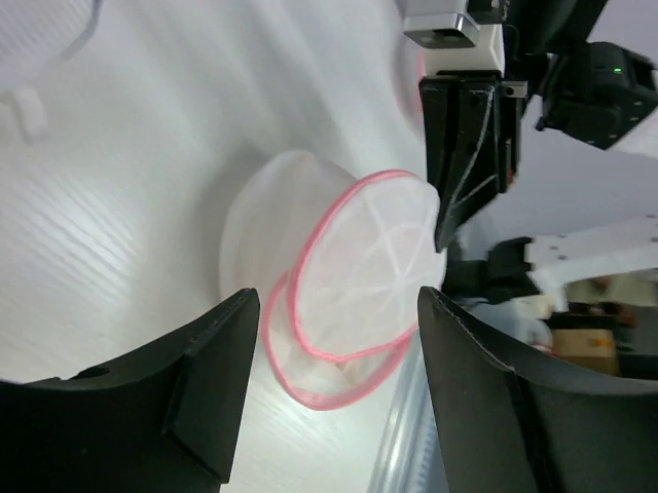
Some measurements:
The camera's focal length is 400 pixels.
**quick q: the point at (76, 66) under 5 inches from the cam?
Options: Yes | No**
No

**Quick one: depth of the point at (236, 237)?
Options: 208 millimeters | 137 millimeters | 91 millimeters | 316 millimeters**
316 millimeters

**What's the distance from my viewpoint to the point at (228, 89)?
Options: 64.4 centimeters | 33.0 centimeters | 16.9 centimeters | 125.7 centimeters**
33.0 centimeters

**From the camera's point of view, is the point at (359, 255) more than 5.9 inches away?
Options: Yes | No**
Yes

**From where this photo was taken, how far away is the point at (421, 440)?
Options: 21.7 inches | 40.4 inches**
21.7 inches

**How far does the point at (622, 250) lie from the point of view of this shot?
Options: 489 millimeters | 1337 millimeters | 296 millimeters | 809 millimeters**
489 millimeters

